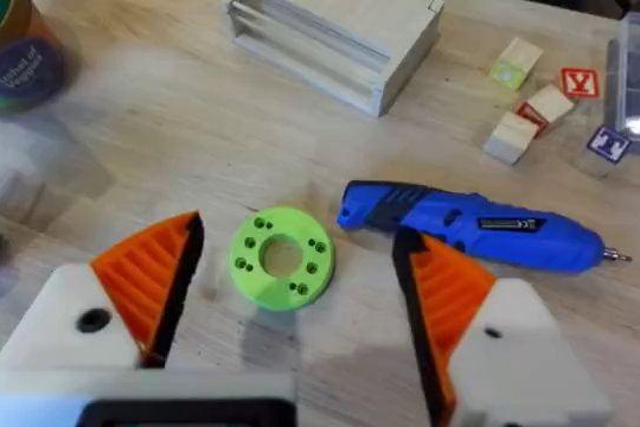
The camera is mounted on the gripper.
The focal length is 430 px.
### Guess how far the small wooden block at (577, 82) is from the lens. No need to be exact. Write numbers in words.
Thirty-nine centimetres

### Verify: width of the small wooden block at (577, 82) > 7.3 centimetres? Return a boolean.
False

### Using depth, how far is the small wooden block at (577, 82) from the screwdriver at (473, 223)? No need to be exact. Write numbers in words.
Eighteen centimetres

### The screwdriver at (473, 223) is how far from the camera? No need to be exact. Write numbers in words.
Thirty-three centimetres

